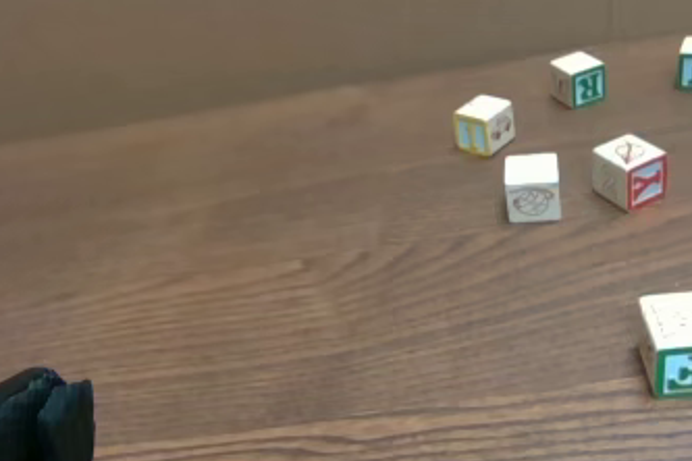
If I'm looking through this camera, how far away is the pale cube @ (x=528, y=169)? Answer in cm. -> That's 39.3 centimetres.
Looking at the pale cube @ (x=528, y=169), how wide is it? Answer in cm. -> That'd be about 2.9 centimetres.
